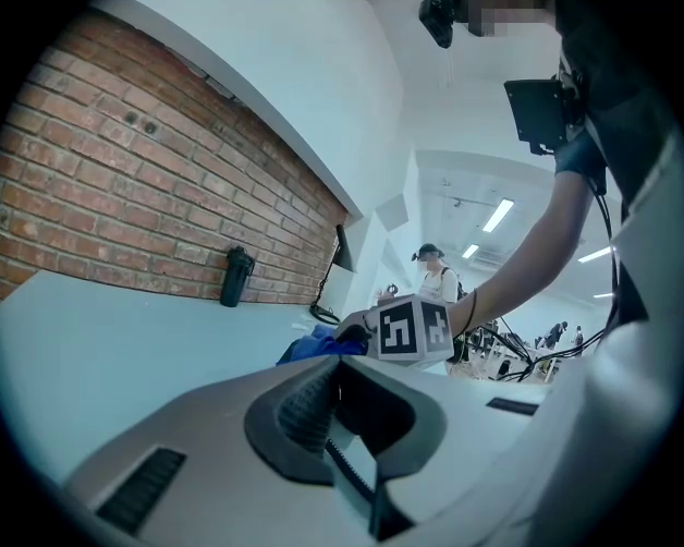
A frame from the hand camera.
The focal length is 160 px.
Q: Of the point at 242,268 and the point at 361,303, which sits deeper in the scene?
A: point at 361,303
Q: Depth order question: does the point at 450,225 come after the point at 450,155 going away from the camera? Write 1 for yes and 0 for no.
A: 1
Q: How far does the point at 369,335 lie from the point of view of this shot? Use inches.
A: 9.2
